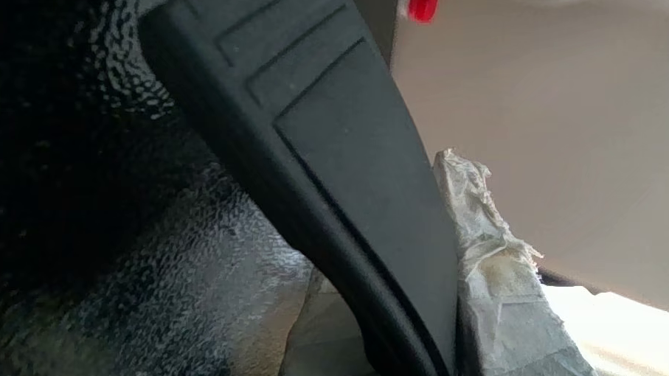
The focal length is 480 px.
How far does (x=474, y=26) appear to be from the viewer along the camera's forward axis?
526mm

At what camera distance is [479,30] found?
52.6 centimetres

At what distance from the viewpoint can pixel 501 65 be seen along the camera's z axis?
1.740ft

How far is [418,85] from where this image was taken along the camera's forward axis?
1.916ft
